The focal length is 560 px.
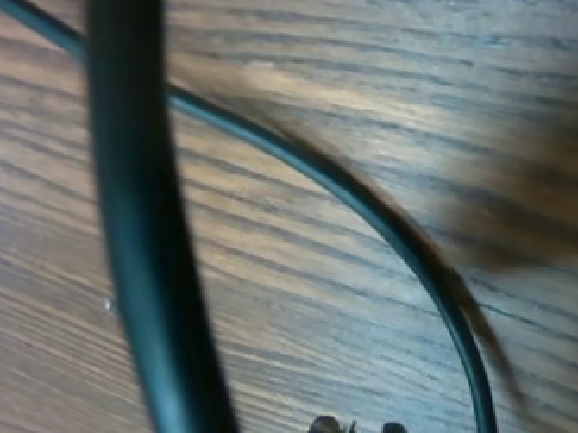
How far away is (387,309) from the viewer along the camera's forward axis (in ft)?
0.39

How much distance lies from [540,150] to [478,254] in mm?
24

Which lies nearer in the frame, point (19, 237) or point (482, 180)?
point (482, 180)

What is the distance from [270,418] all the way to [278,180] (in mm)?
78

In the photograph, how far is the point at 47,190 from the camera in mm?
156

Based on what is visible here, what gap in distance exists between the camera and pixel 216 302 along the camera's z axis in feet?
0.48

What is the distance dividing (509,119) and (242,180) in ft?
0.19

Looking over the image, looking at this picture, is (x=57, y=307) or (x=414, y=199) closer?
(x=414, y=199)

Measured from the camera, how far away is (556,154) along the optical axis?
0.278 feet

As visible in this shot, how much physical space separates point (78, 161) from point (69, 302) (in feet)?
0.18

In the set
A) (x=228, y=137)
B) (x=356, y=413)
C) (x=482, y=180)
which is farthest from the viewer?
(x=356, y=413)

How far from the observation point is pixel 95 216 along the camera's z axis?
5.95 inches

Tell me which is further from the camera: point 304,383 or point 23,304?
point 23,304

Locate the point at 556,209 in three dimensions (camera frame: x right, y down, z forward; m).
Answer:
(0.045, -0.001, 0.089)

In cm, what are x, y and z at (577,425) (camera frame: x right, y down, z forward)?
(6.0, 4.4, 10.8)

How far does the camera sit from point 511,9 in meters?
0.08

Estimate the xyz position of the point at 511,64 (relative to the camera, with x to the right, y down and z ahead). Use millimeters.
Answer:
(34, -23, 82)

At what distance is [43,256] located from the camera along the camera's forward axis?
0.17 meters

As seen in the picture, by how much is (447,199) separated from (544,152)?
0.76 inches

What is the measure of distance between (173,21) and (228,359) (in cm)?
8.8

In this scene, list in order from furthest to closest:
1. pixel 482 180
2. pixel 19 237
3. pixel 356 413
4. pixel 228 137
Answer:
pixel 19 237 → pixel 356 413 → pixel 228 137 → pixel 482 180

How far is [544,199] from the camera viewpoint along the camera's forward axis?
8.9cm

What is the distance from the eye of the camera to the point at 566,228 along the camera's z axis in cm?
8.9
